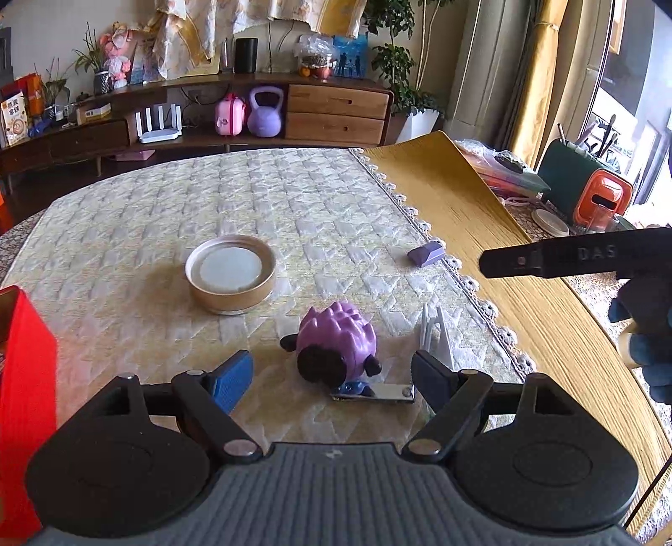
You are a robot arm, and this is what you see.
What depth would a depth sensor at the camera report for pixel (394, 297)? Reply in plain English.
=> 280 mm.
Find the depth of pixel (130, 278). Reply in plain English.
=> Maybe 255 mm.
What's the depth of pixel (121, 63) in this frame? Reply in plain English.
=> Maybe 1147 mm.
